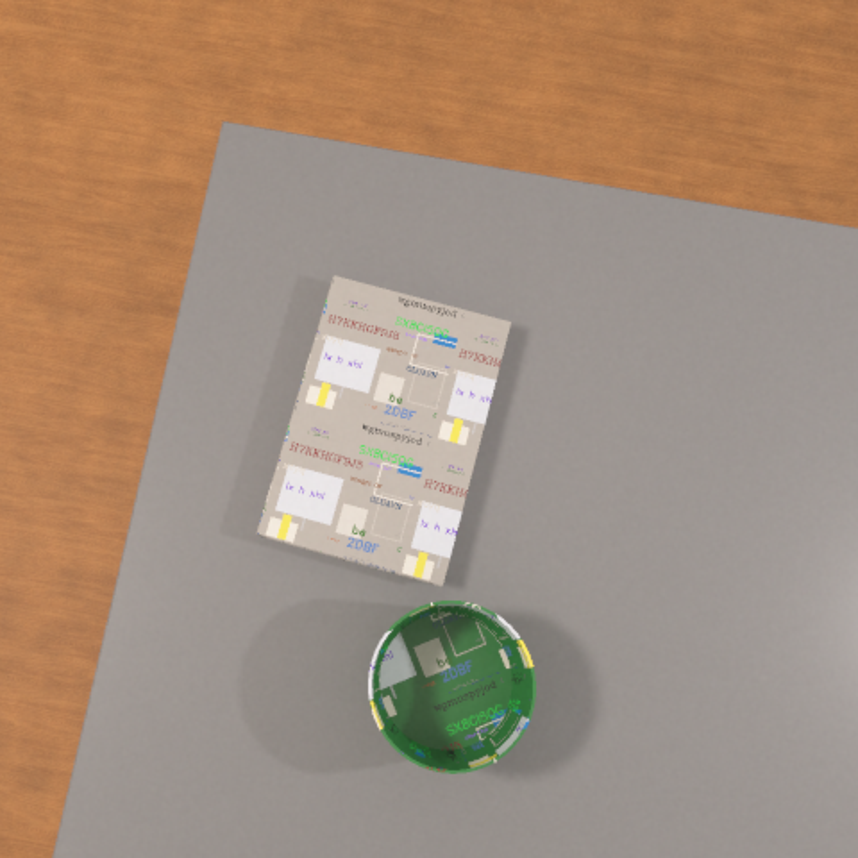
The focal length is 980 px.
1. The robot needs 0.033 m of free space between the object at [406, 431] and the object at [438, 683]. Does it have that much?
no
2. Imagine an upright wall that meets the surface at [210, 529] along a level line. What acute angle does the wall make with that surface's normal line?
0°
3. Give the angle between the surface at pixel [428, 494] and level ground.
0°
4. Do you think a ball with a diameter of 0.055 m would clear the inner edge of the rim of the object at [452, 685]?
yes
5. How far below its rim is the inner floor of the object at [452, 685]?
0.064 m
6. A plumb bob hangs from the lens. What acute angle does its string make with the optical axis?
12°
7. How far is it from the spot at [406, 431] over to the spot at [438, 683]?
0.205 m
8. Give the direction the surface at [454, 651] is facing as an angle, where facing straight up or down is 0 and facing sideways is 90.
0°
